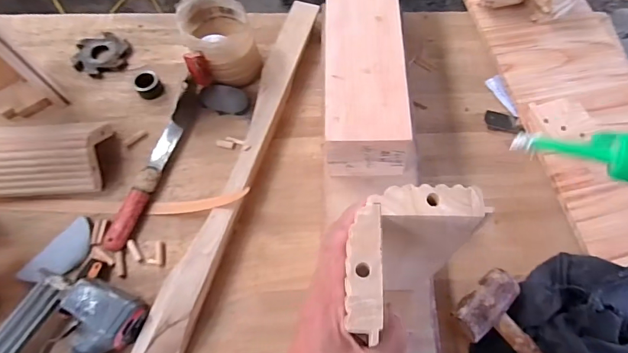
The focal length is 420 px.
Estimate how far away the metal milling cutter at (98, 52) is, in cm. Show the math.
Edges: (73, 55), (131, 55)
Physical size across the line of sight ≈ 11.7 cm
Size in the image = 131 − 73 = 58 px
Distance = focal length × physical size / size in the image = 420 × 11.7 / 58 = 84.7 cm
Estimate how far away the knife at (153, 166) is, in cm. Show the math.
Edges: (197, 86), (110, 252)
Physical size across the line of sight ≈ 33.3 cm
Size in the image = √((197 − 110)² + (252 − 86)²) = 187 px
Distance = focal length × physical size / size in the image = 420 × 33.3 / 187 = 74.8 cm
